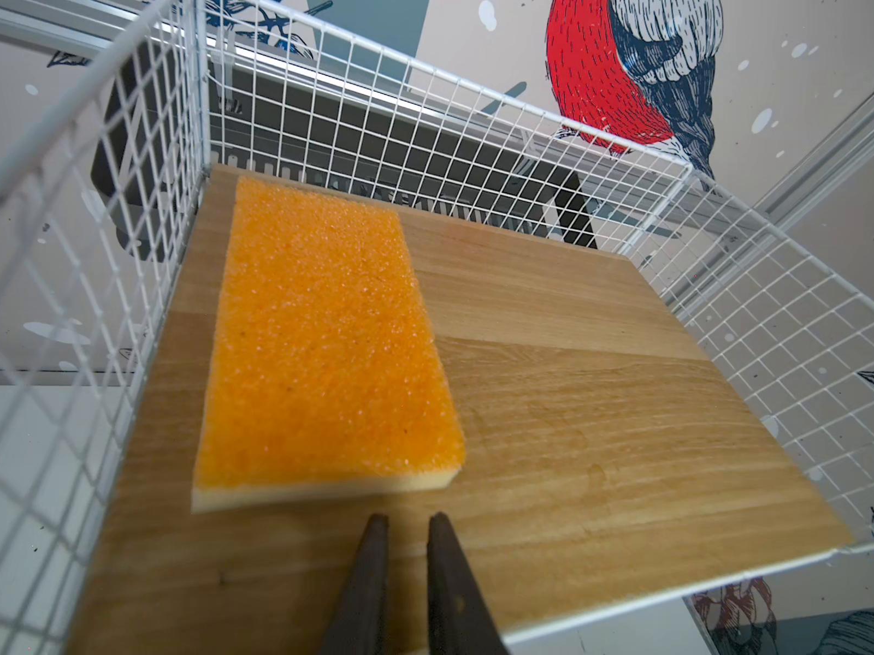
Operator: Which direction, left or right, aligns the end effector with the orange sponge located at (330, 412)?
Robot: Left
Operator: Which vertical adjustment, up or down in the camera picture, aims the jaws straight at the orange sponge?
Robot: Up
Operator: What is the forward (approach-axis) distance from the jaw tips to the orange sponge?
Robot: 0.6 inches
